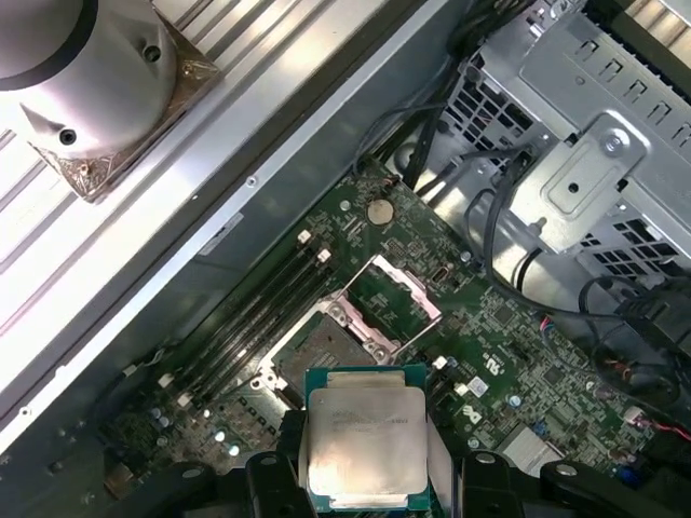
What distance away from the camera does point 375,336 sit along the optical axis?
31.7cm

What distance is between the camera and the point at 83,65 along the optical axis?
10.99 inches

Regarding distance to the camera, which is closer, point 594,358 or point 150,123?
point 594,358

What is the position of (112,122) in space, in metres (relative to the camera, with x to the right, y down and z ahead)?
(-0.177, -0.109, 0.326)

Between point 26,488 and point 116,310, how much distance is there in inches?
4.84

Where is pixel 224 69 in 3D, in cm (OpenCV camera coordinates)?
(-10.3, -16.9, 37.0)

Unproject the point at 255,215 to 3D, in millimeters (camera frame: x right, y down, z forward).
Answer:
(-50, -28, 246)

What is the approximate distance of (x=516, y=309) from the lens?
12.87 inches

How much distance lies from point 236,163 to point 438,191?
0.205 m

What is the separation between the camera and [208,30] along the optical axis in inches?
14.69

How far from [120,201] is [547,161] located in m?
0.331

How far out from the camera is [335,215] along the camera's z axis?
0.335 meters

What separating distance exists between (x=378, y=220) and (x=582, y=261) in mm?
171

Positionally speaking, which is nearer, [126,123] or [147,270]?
[147,270]

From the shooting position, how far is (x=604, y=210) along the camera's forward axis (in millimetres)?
249

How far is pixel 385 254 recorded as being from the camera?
13.06 inches

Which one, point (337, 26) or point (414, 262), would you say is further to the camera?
point (337, 26)

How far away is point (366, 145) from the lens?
0.326m

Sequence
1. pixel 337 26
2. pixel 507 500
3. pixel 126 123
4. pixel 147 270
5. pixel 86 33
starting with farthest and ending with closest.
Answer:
pixel 337 26
pixel 126 123
pixel 86 33
pixel 147 270
pixel 507 500

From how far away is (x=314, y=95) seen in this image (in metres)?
0.187

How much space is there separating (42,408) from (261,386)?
161 millimetres

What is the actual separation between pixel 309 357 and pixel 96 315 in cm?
17.0

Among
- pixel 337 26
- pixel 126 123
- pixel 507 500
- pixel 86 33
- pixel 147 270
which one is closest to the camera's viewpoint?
pixel 507 500
